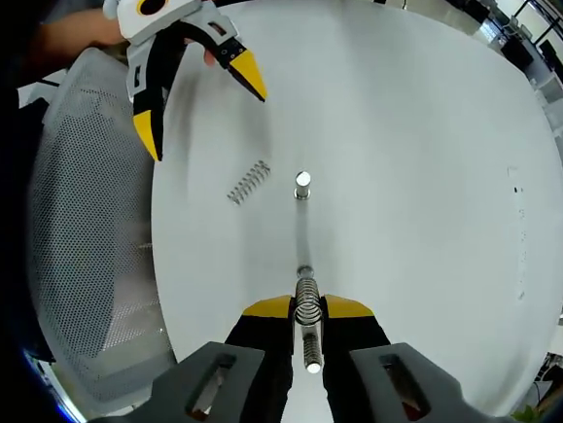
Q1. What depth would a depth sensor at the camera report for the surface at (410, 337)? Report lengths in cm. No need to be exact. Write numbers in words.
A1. Eighteen centimetres.

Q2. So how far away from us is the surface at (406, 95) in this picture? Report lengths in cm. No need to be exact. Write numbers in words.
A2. Twenty-two centimetres.

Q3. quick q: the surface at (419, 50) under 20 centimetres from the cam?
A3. No.

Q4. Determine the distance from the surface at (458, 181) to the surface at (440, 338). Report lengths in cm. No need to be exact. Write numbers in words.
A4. Twenty-two centimetres.

